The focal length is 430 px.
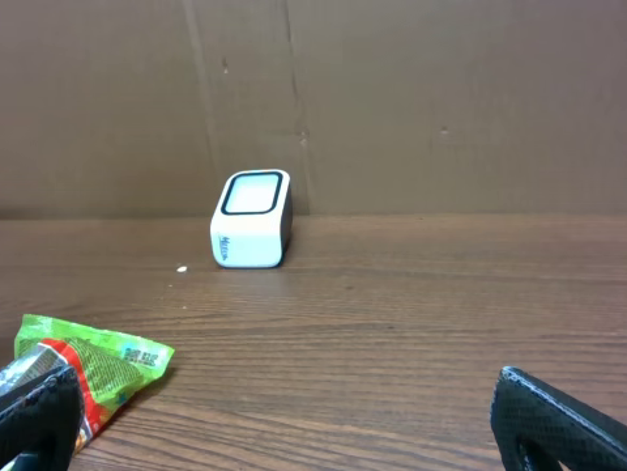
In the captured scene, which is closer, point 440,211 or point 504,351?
point 504,351

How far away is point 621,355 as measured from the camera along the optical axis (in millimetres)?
350

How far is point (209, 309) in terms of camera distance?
45.7 centimetres

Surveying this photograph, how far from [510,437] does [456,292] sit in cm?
37.1

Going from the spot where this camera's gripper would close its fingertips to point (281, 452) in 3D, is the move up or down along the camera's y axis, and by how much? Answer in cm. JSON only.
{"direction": "down", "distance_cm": 11.5}

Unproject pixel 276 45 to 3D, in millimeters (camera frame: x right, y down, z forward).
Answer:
(-51, -257, 568)

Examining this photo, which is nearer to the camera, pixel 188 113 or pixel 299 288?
pixel 299 288

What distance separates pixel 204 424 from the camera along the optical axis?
31.7 cm

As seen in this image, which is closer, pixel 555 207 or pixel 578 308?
pixel 578 308

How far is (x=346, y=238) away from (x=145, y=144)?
370mm

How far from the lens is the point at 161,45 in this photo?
0.60 meters

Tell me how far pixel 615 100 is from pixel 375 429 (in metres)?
0.48

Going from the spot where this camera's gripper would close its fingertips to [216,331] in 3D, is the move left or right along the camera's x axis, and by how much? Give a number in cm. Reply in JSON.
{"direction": "left", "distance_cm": 9.1}

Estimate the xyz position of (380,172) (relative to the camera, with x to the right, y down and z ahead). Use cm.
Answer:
(9.5, -9.1, 61.4)

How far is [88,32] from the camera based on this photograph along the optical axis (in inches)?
24.26

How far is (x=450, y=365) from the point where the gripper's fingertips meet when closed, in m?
0.29

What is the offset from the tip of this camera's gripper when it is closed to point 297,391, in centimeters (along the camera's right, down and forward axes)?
(-0.7, 9.1, 24.6)

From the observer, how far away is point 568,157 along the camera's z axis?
553mm

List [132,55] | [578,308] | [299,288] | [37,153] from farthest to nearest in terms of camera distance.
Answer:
[37,153] → [132,55] → [299,288] → [578,308]

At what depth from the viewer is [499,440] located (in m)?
0.10

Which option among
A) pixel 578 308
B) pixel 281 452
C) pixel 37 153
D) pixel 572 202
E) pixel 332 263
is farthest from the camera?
pixel 37 153

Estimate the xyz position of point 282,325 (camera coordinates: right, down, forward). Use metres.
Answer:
(-0.031, 0.089, 0.420)

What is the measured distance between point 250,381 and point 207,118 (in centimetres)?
42.6

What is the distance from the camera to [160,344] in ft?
1.22

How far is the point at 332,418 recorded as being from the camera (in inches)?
12.43

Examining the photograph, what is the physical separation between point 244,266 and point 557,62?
441mm

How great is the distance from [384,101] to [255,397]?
41.0cm
